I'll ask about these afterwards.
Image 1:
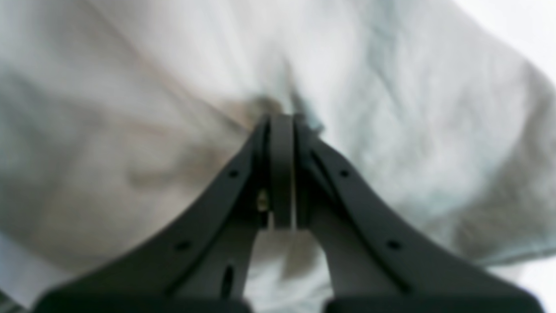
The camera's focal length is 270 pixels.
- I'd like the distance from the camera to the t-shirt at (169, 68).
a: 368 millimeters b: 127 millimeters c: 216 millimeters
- b
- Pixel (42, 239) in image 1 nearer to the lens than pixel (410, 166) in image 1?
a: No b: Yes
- a
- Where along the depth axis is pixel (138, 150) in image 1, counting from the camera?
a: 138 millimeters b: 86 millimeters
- a
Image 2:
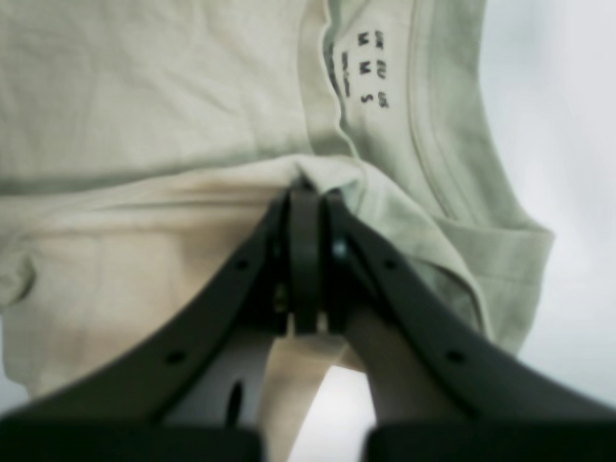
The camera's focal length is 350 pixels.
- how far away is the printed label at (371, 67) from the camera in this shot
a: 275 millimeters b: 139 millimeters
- b
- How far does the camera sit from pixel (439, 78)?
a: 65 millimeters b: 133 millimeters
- b
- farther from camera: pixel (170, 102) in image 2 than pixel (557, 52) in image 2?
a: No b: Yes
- b
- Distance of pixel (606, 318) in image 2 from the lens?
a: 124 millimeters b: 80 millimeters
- a
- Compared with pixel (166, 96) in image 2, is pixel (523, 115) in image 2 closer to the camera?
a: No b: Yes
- b
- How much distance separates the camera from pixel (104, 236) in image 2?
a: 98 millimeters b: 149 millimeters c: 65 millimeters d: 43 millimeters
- b
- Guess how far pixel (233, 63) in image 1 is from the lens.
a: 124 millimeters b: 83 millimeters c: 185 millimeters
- a
